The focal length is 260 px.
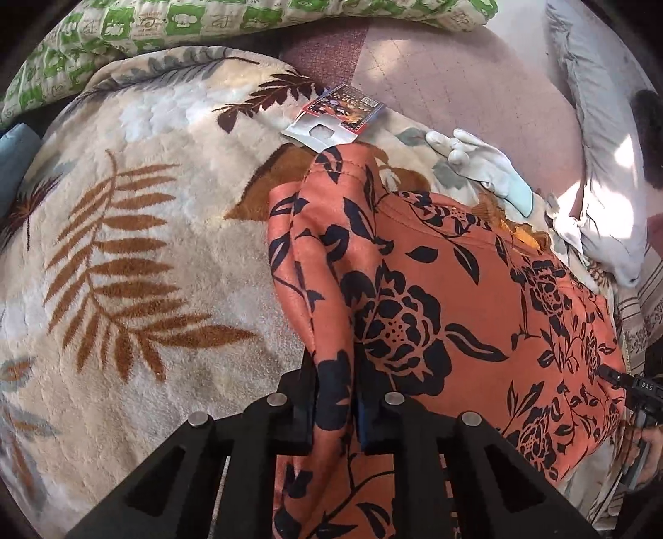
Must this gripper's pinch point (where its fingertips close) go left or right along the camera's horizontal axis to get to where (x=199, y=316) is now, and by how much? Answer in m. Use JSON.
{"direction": "left", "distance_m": 0.068}

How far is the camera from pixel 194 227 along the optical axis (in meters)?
0.134

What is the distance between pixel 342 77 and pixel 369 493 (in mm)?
373

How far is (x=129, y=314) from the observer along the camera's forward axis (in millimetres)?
105

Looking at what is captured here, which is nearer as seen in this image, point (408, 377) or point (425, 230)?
point (408, 377)

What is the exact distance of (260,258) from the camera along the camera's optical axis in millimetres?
140

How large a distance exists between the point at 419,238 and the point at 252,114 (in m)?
0.175

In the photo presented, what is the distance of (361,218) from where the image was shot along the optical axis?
4.54 inches

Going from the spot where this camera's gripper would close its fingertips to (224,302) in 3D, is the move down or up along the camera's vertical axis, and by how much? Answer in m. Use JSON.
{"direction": "up", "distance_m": 0.026}

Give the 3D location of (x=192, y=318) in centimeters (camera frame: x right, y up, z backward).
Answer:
(-7.2, -1.7, -11.7)

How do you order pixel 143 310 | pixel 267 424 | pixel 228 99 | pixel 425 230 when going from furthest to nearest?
pixel 228 99, pixel 425 230, pixel 143 310, pixel 267 424

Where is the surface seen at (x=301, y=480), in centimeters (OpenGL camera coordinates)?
(-1.1, -7.5, -7.6)

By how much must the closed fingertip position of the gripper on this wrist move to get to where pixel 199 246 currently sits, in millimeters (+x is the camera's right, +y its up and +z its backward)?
(-75, 57, -1)

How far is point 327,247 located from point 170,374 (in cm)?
10.0

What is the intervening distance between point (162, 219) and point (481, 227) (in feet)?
0.743

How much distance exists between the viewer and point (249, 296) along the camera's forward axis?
0.428 ft

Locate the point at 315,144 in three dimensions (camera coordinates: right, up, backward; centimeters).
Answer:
(-1.3, 11.5, -18.6)

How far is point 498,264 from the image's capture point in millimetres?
158

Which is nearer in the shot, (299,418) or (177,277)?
(299,418)

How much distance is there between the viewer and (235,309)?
0.126m

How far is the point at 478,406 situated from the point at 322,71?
0.354 meters

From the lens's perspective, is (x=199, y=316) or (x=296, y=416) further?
(x=199, y=316)

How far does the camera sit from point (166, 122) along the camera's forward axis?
15.4 cm

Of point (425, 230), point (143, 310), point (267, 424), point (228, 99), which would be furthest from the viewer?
point (228, 99)

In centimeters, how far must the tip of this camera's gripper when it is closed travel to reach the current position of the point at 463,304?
8.1

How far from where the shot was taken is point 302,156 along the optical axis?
0.579 ft

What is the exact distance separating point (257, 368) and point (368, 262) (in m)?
0.074
